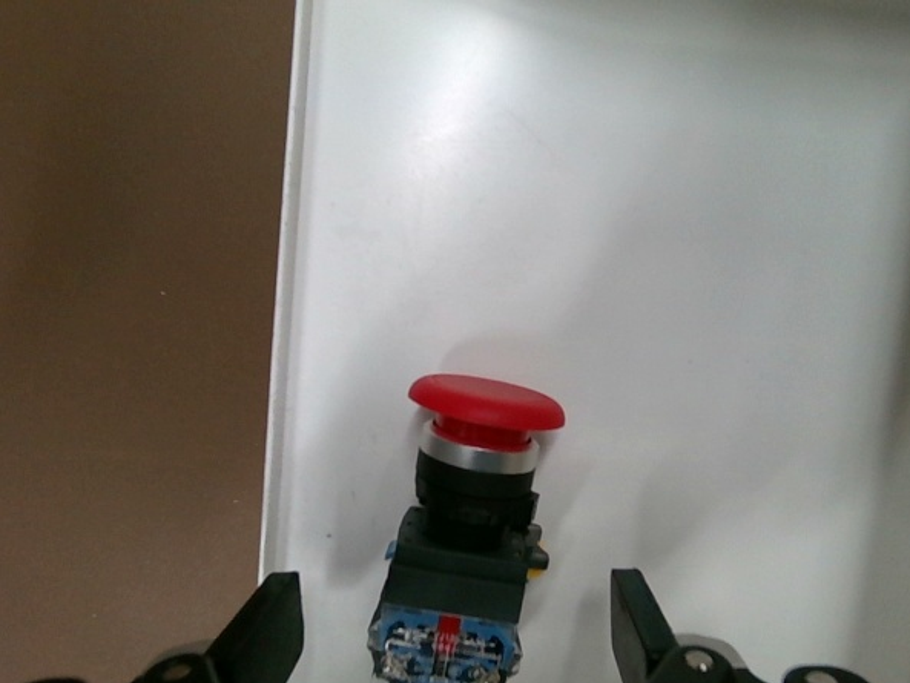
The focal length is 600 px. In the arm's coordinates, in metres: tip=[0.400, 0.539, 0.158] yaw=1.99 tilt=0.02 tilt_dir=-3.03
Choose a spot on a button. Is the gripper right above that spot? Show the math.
Button: pixel (468, 537)
Spot straight below the gripper: (455, 586)
Gap right in the picture ≈ 0.004 m
Gap up in the picture ≈ 0.022 m
Picture right, in the arm's axes = (cos(yaw), sin(yaw)) = (cos(1.99), sin(1.99)) = (-0.407, 0.913)
Picture up, in the arm's axes = (-sin(yaw), cos(yaw)) = (-0.913, -0.407)
Move = gap right * picture right + gap up * picture up = 0.004 * (-0.407, 0.913) + 0.022 * (-0.913, -0.407) = (-0.022, -0.005) m
New position = tip + move = (0.400, 0.539) + (-0.022, -0.005) = (0.378, 0.534) m
Distance to move = sqrt((-0.022)^2 + (-0.005)^2) = 0.023 m
Lined up (within 0.02 m)? 0.023 >= 0.02, so no
